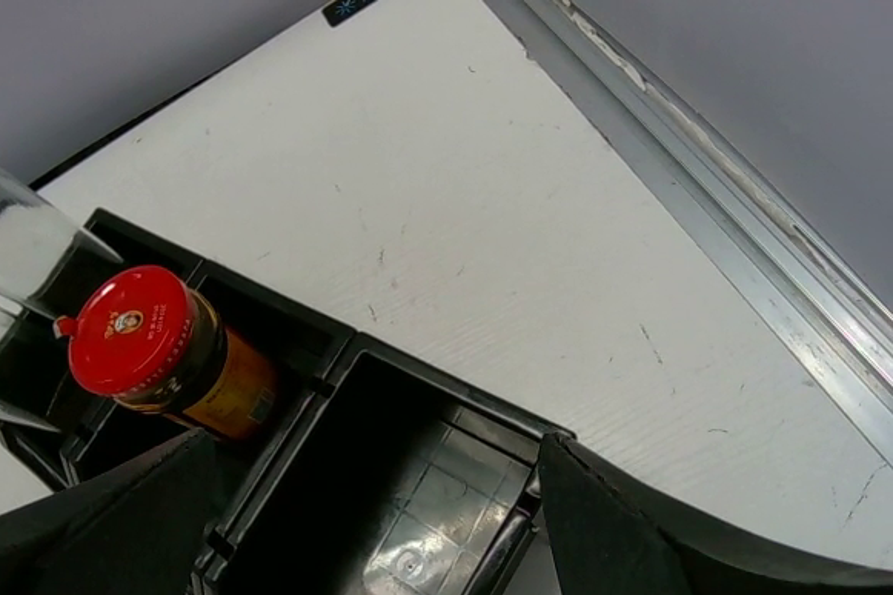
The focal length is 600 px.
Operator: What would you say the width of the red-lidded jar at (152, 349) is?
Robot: The red-lidded jar at (152, 349) is roughly 59 millimetres across.
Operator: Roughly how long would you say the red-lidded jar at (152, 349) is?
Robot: The span of the red-lidded jar at (152, 349) along its longest direction is 106 millimetres.
